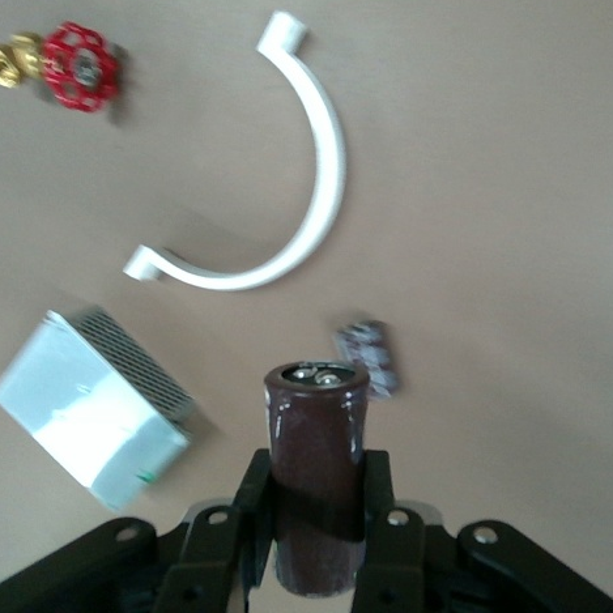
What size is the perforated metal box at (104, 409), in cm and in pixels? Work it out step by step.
Real size ≈ 13.4 cm
Edge pixels: (31, 338), (165, 468)
Size in pixels = √((165 - 31)² + (468 - 338)²) = 187 px
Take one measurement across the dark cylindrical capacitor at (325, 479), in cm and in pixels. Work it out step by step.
Real size ≈ 2.5 cm
Edge pixels: (275, 479), (362, 479)
Size in pixels = 362 - 275 = 87 px
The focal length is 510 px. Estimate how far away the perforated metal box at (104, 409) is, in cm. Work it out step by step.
Depth = focal length × real size / size in pixels = 510 × 13.4 / 187 = 36.5 cm
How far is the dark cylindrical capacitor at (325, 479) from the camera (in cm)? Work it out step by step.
Depth = focal length × real size / size in pixels = 510 × 2.5 / 87 = 14.7 cm
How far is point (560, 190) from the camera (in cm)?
30.6
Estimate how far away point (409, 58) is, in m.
0.304
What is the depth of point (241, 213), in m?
0.348
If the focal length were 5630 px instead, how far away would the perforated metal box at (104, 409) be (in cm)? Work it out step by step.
Depth = focal length × real size / size in pixels = 5630 × 13.4 / 187 = 403.4 cm
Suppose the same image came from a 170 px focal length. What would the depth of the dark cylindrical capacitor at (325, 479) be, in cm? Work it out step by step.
Depth = focal length × real size / size in pixels = 170 × 2.5 / 87 = 4.9 cm
